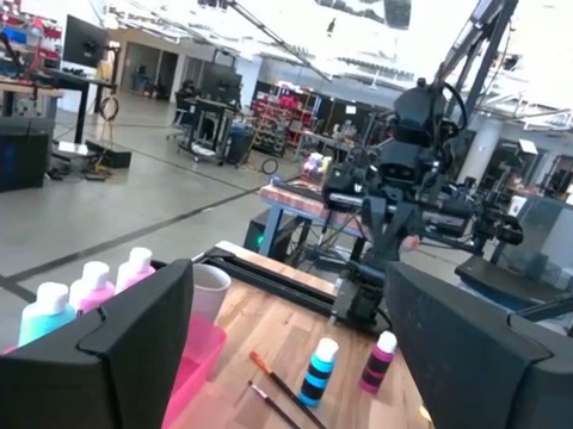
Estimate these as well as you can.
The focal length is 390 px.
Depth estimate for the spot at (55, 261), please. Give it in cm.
Around 234.5 cm.
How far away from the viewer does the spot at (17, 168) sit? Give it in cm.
About 314.9 cm.
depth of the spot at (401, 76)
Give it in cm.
The depth is 524.3 cm.
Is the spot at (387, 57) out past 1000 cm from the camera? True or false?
false
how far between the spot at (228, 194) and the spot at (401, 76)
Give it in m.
Somewhere around 2.766 m.
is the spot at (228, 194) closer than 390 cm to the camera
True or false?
false
